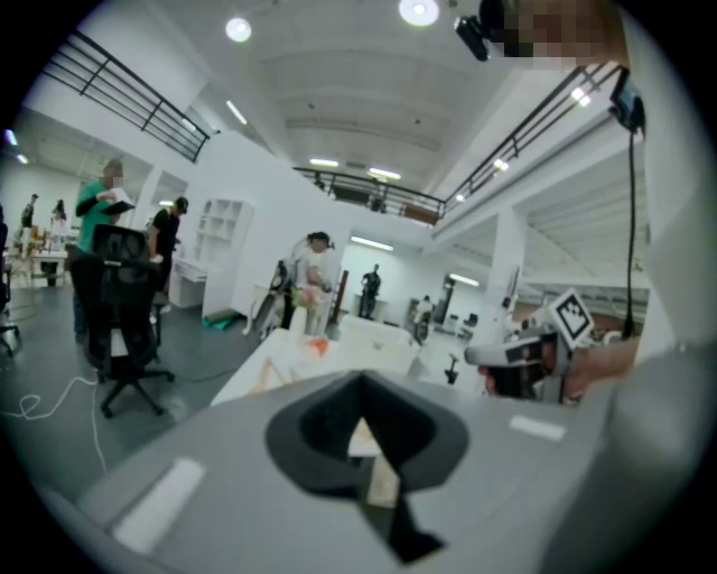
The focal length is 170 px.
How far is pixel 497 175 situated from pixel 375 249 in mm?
3527

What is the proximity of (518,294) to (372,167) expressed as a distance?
603.0cm

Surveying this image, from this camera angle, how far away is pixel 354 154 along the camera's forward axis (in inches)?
192.82

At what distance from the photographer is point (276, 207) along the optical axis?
2.438m

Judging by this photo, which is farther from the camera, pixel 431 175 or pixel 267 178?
pixel 431 175

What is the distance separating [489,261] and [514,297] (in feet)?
10.468

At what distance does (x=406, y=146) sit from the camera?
160.96 inches

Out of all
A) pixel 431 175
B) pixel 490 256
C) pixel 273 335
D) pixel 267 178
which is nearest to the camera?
pixel 273 335

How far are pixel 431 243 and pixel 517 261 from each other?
271.2 centimetres

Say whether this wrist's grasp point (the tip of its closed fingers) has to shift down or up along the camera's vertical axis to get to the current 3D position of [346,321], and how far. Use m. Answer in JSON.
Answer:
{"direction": "down", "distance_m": 0.129}

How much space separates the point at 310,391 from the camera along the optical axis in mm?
68

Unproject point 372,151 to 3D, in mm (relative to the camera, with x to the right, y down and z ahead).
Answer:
(389, -4439, 4635)

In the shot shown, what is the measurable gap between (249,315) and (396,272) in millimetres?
3804

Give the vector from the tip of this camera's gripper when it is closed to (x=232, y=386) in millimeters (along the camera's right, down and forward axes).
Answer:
(-420, 265, 309)

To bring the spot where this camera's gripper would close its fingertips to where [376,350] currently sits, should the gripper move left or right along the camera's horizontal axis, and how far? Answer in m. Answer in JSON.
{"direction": "right", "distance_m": 0.058}

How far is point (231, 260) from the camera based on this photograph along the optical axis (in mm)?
2318

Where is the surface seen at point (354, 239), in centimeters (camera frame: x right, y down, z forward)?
(-17.2, -138.5, 472.7)

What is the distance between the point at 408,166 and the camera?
4.861 m

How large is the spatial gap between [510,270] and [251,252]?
11.415 ft

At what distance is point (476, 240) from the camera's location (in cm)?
315.3

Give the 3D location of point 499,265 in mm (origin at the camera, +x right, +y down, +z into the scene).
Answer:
(1459, -236, 1479)

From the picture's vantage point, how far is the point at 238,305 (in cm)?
251.8

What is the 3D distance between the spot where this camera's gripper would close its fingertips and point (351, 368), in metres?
0.627

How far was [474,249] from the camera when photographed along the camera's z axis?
3.686 m

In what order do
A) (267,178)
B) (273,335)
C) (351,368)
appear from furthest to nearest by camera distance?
(267,178) > (273,335) > (351,368)

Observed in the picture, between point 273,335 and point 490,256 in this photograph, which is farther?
point 490,256

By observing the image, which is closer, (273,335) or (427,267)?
(273,335)
